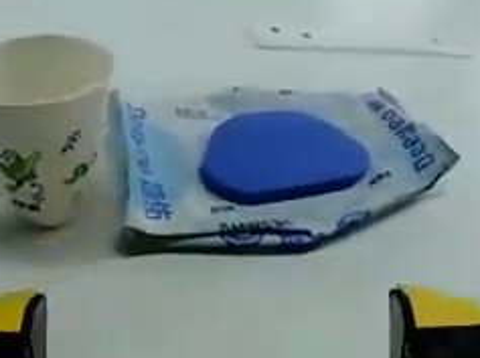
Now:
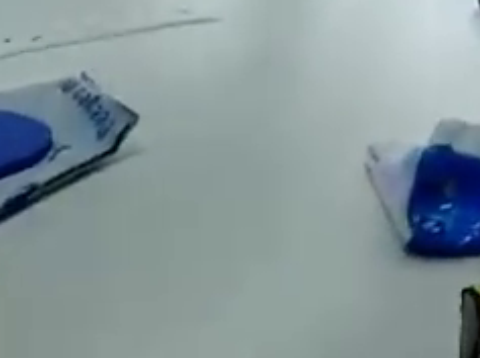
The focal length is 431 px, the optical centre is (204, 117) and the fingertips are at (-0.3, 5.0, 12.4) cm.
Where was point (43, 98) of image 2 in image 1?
[349, 110]
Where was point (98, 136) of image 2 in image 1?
[416, 168]
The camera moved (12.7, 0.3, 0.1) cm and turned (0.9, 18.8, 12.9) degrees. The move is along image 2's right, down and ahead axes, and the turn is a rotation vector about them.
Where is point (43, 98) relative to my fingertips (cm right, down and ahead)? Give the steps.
In image 1: (349, 110)
Lens distortion: too large to triangulate
Depth: about 32.4 cm
Right of the camera: about -12.8 cm
Down from the camera: about -1.5 cm
Offset = (right, down, depth) - fingertips = (-12.8, -1.5, 32.4) - (-0.3, 5.0, 12.4) = (-12.5, -6.5, 20.0) cm
Between the fingers? no
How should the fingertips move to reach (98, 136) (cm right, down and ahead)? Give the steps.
In image 1: (416, 168)
Lens distortion: too large to triangulate
Depth: about 29.0 cm
Right of the camera: about -7.3 cm
Down from the camera: about 1.3 cm
Offset = (right, down, depth) - fingertips = (-7.3, 1.3, 29.0) - (-0.3, 5.0, 12.4) = (-7.0, -3.7, 16.6) cm
Between the fingers? no
